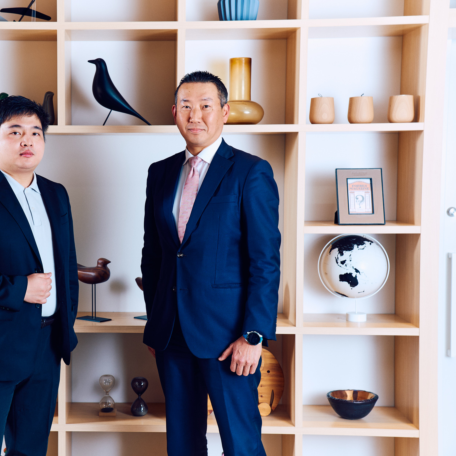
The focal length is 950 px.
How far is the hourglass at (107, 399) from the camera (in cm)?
397.8
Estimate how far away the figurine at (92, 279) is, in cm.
394.7
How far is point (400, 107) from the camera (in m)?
3.849
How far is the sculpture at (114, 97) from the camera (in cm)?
388.9
